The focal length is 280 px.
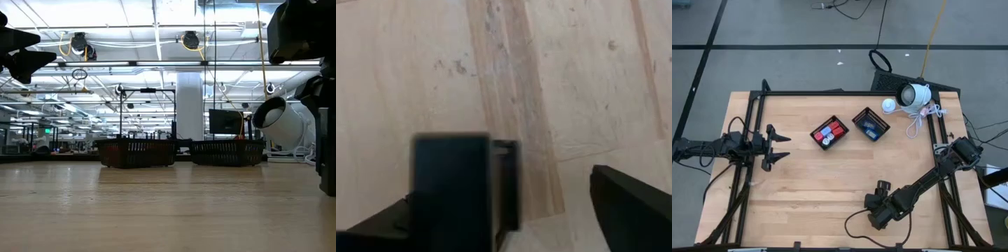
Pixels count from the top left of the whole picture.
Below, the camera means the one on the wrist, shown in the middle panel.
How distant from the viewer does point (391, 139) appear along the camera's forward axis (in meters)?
0.114

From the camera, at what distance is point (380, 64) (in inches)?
4.48

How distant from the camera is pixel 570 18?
0.117 meters

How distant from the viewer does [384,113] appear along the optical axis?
11.4 centimetres

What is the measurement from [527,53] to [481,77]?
0.022m

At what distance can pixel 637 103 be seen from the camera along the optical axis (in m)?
0.120

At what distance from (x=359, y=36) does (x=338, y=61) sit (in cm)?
1.4

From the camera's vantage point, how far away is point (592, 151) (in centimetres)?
11.9

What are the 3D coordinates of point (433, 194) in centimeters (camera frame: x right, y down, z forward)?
(-1.3, 1.3, 5.4)

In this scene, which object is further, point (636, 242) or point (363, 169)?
point (363, 169)

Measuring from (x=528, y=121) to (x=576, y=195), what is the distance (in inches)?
1.47

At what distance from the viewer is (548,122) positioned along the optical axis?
0.387 ft

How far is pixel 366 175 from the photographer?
11.4 centimetres

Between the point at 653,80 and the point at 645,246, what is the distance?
7.5cm

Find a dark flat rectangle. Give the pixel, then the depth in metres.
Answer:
(452, 195), 0.053 metres

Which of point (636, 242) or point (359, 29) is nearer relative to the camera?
point (636, 242)

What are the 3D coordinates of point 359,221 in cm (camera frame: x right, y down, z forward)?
(-6.0, 3.9, 11.4)
